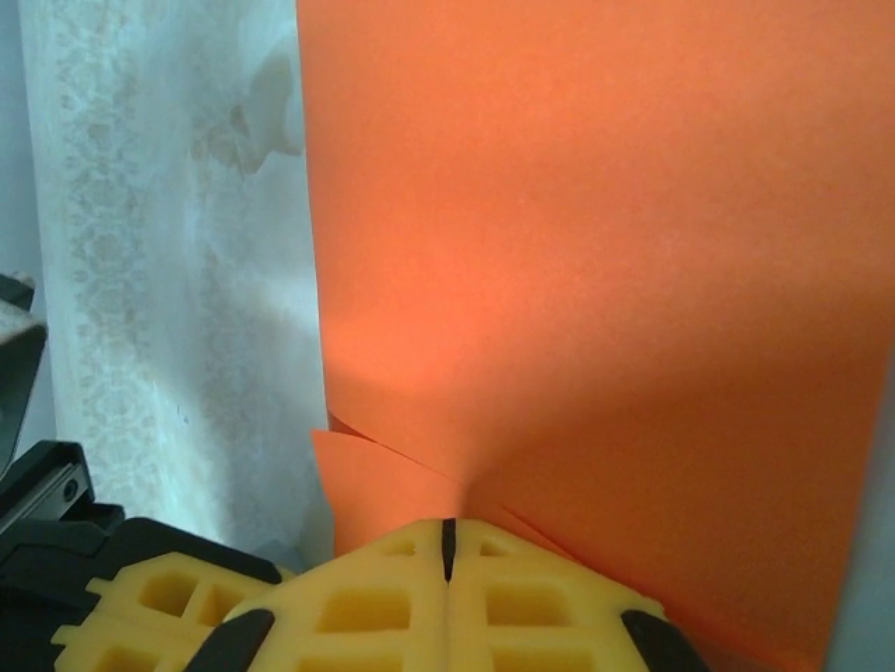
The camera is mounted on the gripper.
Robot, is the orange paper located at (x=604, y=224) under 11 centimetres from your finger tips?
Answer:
yes
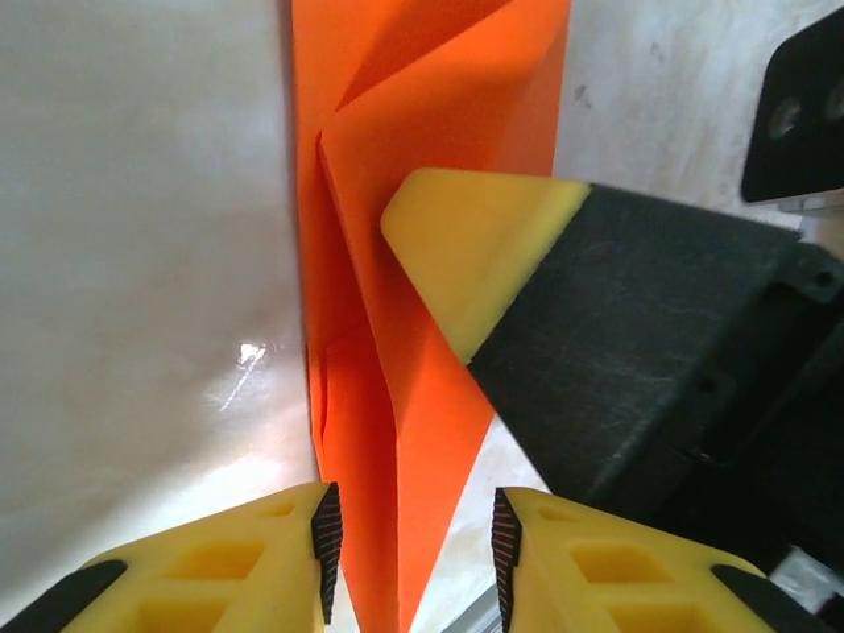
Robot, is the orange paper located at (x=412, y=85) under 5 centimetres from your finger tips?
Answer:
no
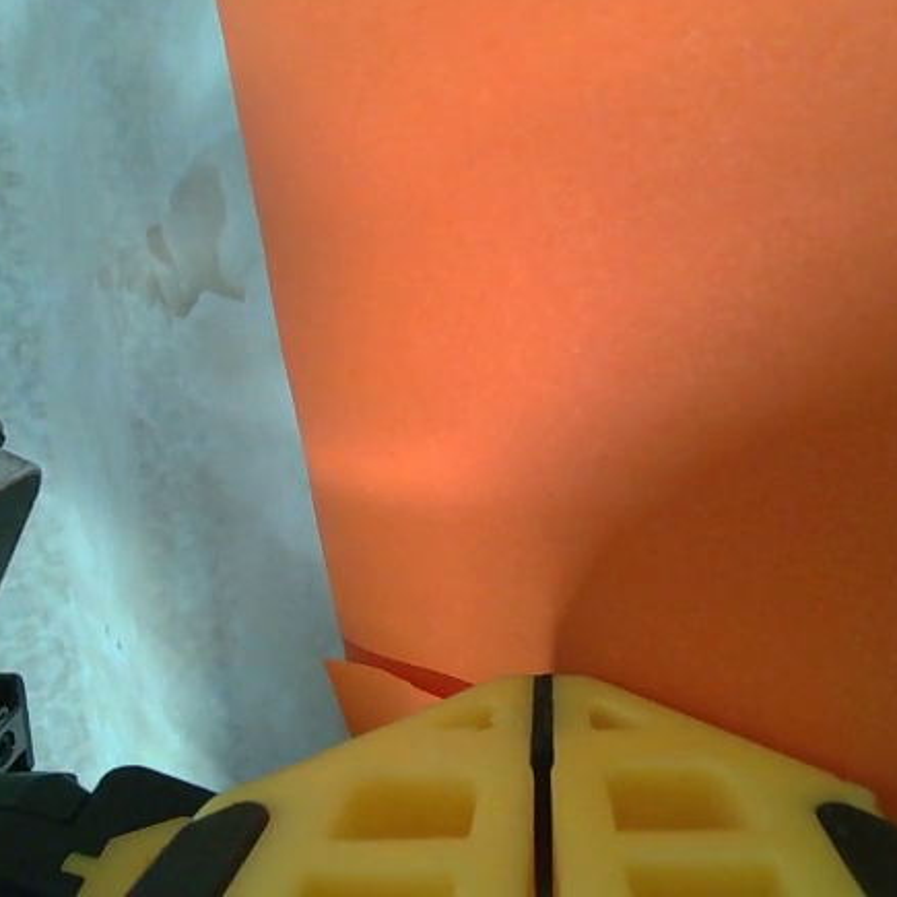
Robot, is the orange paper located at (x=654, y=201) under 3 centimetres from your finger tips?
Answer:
no
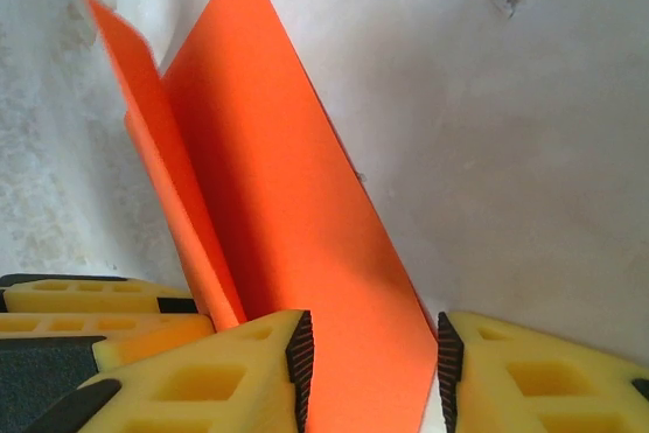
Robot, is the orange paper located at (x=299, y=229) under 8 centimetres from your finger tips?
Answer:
yes
